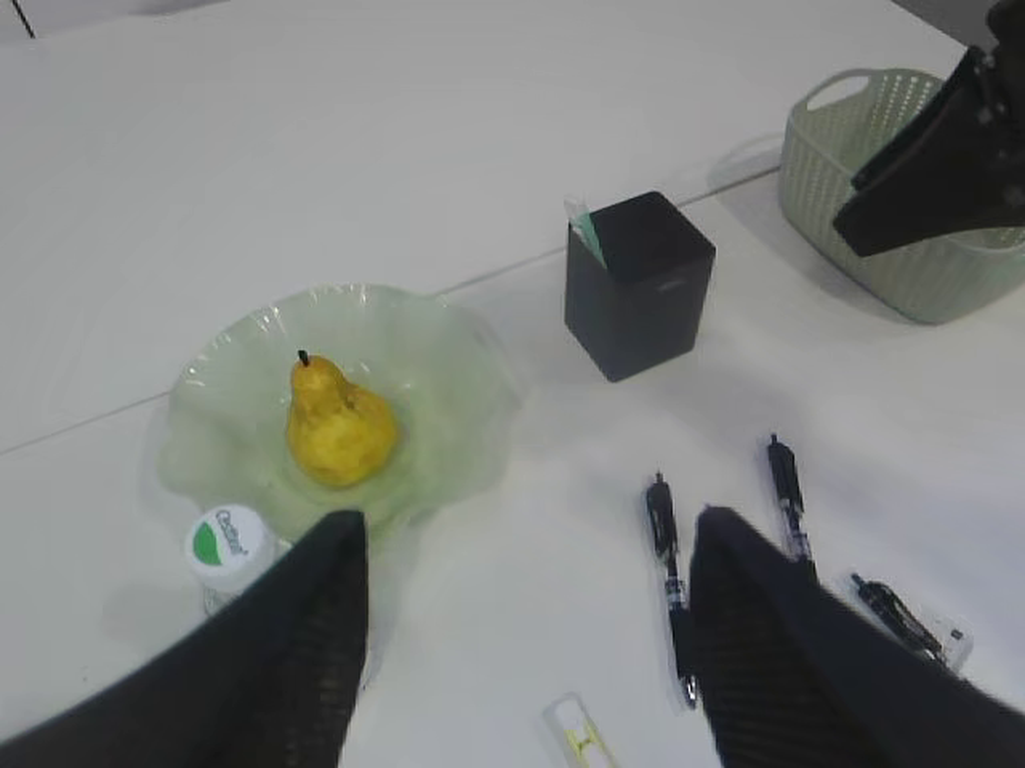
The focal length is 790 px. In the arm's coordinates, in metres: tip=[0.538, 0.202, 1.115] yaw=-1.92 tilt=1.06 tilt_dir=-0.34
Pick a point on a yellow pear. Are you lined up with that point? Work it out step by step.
Yellow pear: at (343, 431)
Where the gripper would land, going straight down: below the picture
Gap right in the picture ≈ -0.111 m
Gap up in the picture ≈ 0.223 m
Picture right, in the arm's axes = (cos(yaw), sin(yaw)) = (cos(-1.92), sin(-1.92)) = (-0.342, -0.940)
Picture up, in the arm's axes = (-sin(yaw), cos(yaw)) = (0.940, -0.342)
Move = gap right × picture right + gap up × picture up = -0.111 × (-0.342, -0.940) + 0.223 × (0.940, -0.342) = (0.248, 0.028) m
New position = tip + move = (0.538, 0.202) + (0.248, 0.028) = (0.786, 0.230) m
Distance to move = √(0.248² + 0.028²) = 0.250 m
Lined up (within 0.02 m)? 0.250 ≥ 0.02, so no
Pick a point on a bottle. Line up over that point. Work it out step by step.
Bottle: at (229, 544)
Where the gripper would land, going straight down: below the picture
Gap right in the picture ≈ -0.115 m
Gap up in the picture ≈ 0.089 m
Picture right, in the arm's axes = (cos(yaw), sin(yaw)) = (cos(-1.92), sin(-1.92)) = (-0.342, -0.940)
Picture up, in the arm's axes = (-sin(yaw), cos(yaw)) = (0.940, -0.342)
Move = gap right × picture right + gap up × picture up = -0.115 × (-0.342, -0.940) + 0.089 × (0.940, -0.342) = (0.123, 0.078) m
New position = tip + move = (0.538, 0.202) + (0.123, 0.078) = (0.661, 0.280) m
Distance to move = √(0.123² + 0.078²) = 0.146 m
Already lined up (within 0.02 m)? 0.146 ≥ 0.02, so no
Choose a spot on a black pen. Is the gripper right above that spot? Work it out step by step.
Black pen: at (660, 500)
Where the gripper would land, going straight down: below the picture
Gap right in the picture ≈ 0.089 m
Gap up in the picture ≈ 0.203 m
Picture right, in the arm's axes = (cos(yaw), sin(yaw)) = (cos(-1.92), sin(-1.92)) = (-0.342, -0.940)
Picture up, in the arm's axes = (-sin(yaw), cos(yaw)) = (0.940, -0.342)
Move = gap right × picture right + gap up × picture up = 0.089 × (-0.342, -0.940) + 0.203 × (0.940, -0.342) = (0.160, -0.153) m
New position = tip + move = (0.538, 0.202) + (0.160, -0.153) = (0.698, 0.049) m
Distance to move = √(0.160² + (-0.153)²) = 0.221 m
Lined up (within 0.02 m)? 0.221 ≥ 0.02, so no
